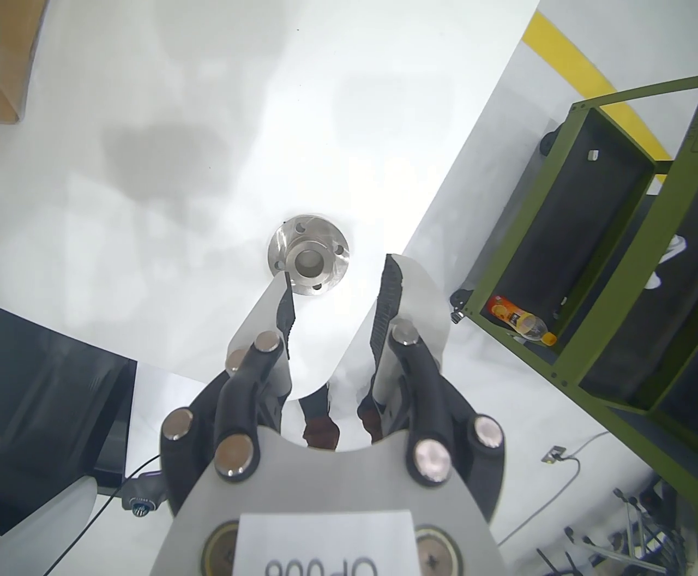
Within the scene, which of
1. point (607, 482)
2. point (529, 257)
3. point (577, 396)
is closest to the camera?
point (577, 396)

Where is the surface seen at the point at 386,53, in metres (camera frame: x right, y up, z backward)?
(0.028, 0.142, -0.163)

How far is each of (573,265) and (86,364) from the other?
1313mm

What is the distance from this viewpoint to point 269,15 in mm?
149

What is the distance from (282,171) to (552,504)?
7.081 feet

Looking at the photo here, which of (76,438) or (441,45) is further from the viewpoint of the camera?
(76,438)

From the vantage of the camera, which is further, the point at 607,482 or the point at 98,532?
the point at 607,482

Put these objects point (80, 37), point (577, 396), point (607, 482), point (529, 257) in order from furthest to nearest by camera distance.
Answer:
point (607, 482), point (529, 257), point (577, 396), point (80, 37)

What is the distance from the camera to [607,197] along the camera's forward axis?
733mm

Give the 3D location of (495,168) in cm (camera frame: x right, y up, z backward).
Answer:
(48.0, 33.1, -80.4)

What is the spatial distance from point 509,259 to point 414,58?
696 millimetres

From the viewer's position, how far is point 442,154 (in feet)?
0.610

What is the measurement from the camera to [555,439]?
1172 mm

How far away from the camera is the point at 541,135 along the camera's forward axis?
0.785 m

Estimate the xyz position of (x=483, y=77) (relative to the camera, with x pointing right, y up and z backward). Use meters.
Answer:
(0.098, 0.137, -0.174)

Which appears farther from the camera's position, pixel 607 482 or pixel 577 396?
pixel 607 482

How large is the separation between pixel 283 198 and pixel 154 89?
0.100 m

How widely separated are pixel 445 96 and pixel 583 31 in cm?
106.9

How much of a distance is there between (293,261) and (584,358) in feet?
1.944

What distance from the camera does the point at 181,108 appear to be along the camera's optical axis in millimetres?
158

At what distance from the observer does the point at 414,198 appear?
193 millimetres

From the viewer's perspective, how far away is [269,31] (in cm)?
15.1

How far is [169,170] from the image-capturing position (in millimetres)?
167
